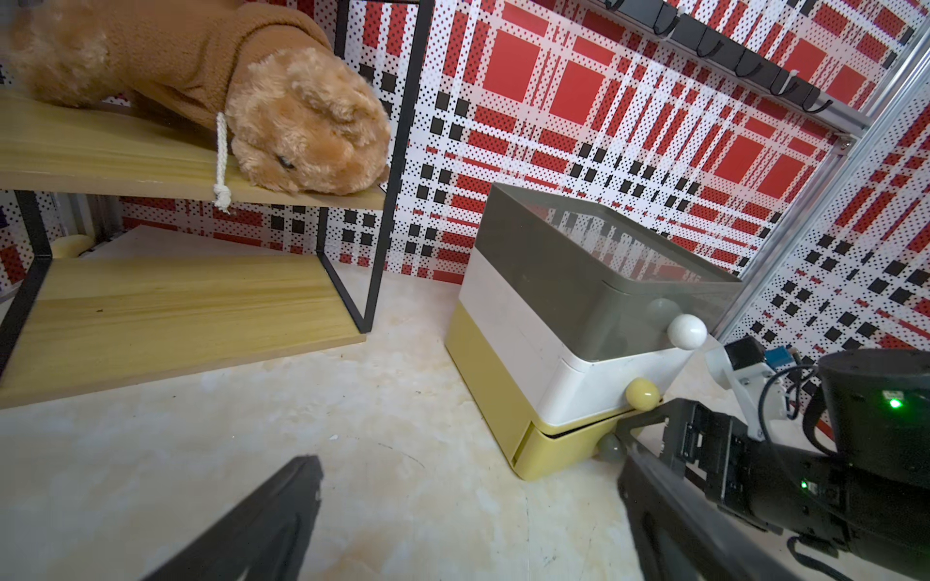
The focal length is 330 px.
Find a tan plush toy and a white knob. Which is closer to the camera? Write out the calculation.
Tan plush toy: pixel (230, 57), depth ≈ 22.8 cm
White knob: pixel (686, 329), depth ≈ 26.8 cm
Depths: 22.8 < 26.8
Answer: tan plush toy
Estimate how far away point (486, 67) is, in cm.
47.4
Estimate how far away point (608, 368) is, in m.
0.272
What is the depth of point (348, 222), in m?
0.562
